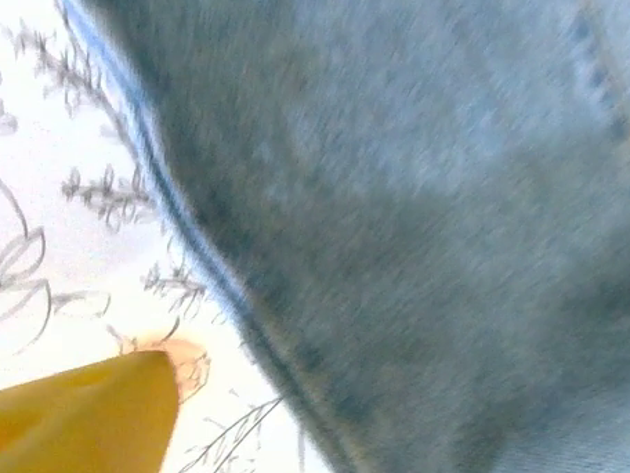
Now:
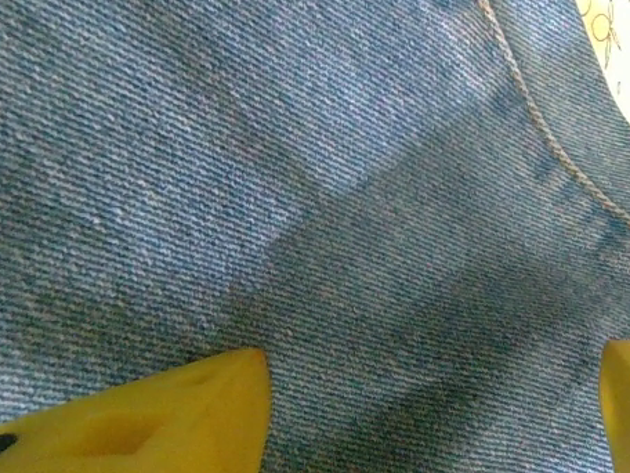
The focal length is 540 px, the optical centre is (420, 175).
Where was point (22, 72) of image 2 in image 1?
out of view
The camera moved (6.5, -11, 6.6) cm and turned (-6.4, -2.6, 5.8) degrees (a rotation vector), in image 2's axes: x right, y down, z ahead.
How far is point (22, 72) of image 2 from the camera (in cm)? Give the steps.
Match in image 1: out of view, so can't triangulate
Depth by eye ≈ 7.5 cm
